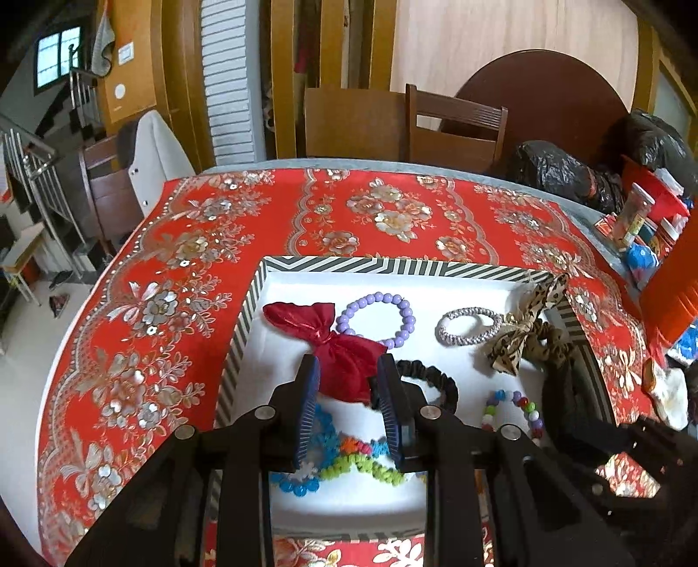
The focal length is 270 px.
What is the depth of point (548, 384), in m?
0.188
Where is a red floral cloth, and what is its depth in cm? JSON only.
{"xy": [144, 353], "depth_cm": 20.6}
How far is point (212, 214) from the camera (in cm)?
36.9
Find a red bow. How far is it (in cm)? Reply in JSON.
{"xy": [347, 357], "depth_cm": 19.6}
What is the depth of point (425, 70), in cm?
75.6
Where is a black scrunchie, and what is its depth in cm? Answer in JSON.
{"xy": [413, 369], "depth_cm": 20.7}
